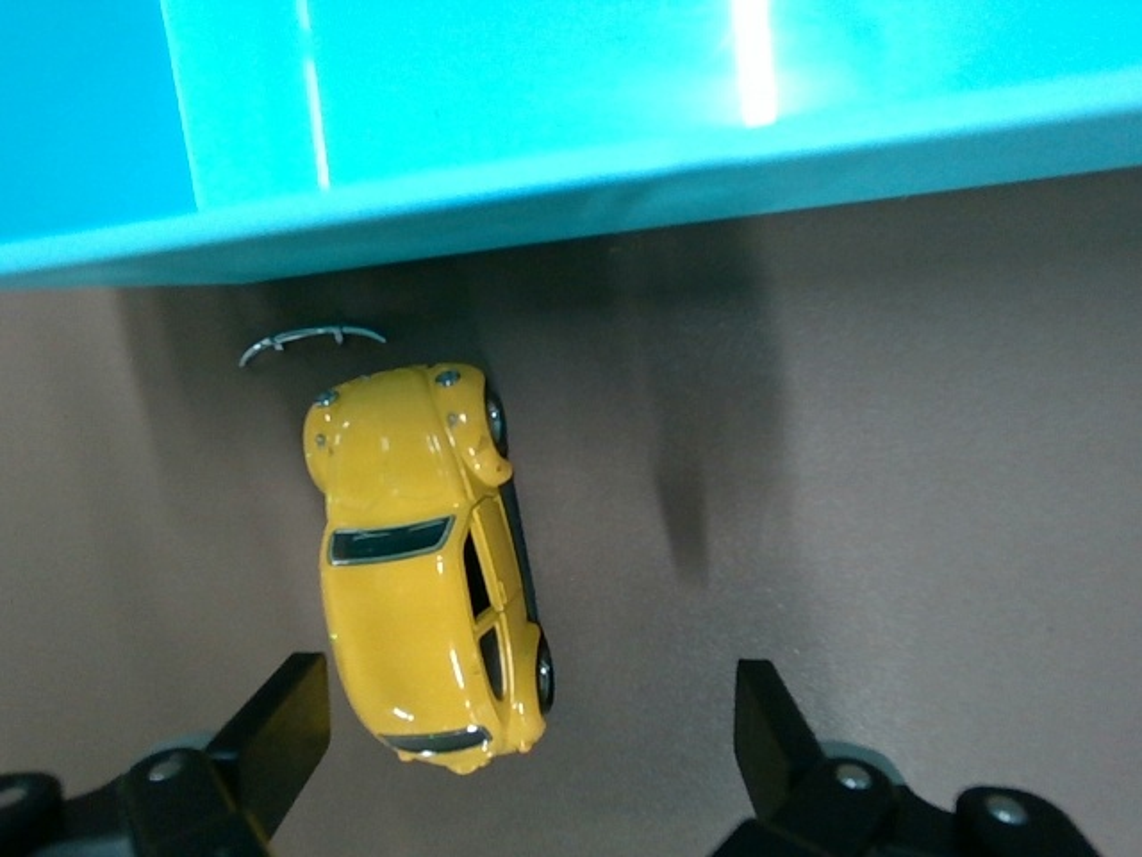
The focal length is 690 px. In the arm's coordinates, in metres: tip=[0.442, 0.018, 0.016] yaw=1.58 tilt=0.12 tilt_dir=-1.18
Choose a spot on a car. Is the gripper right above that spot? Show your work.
Car: at (441, 656)
Going straight down, the gripper lands at: (538, 681)
Gap right in the image: about -0.019 m
Gap up in the image: about 0.014 m
Image right, in the arm's axes = (cos(yaw), sin(yaw)) = (cos(1.58), sin(1.58)) = (-0.009, 1.000)
Image up, in the arm's axes = (-sin(yaw), cos(yaw)) = (-1.000, -0.009)
Move = gap right * image right + gap up * image up = -0.019 * (-0.009, 1.000) + 0.014 * (-1.000, -0.009) = (-0.014, -0.019) m
New position = tip + move = (0.442, 0.018) + (-0.014, -0.019) = (0.428, -0.001) m
Distance to move = sqrt((-0.014)^2 + (-0.019)^2) = 0.024 m
Lined up (within 0.02 m)? 0.024 >= 0.02, so no
